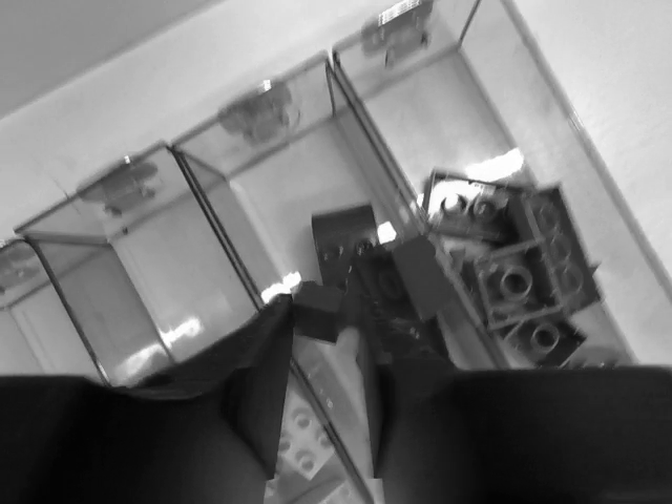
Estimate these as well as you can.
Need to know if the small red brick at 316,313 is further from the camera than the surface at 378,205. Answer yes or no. no
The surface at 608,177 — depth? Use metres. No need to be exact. 0.23
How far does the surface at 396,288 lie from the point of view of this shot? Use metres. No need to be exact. 0.19
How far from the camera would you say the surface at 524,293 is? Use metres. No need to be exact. 0.18
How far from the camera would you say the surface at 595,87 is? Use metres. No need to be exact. 0.23
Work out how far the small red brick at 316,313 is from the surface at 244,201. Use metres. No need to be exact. 0.11
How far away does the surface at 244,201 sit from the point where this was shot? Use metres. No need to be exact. 0.24
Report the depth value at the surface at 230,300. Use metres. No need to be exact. 0.24
